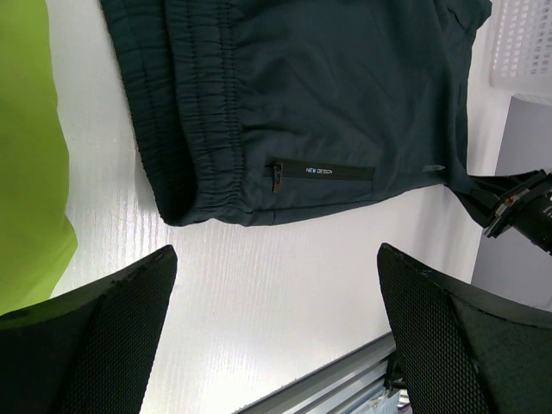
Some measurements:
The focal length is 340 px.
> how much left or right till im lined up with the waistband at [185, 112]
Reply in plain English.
1.9 inches to the left, approximately.
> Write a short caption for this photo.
A dark garment lies on a white table between a gripper's fingers and another robotic gripper.
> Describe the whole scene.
A dark garment with a gathered elastic band and a zipped pocket is spread on a white surface. Two black, textured gripper fingers reach in from the bottom corners, and another black gripper is at the garment's edge on the right. Something bright yellow-green is at the left, and part of a white perforated container shows at the top right.
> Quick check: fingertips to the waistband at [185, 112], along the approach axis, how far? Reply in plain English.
Roughly 3.0 inches ahead of the tips.
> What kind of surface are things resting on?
A white tabletop
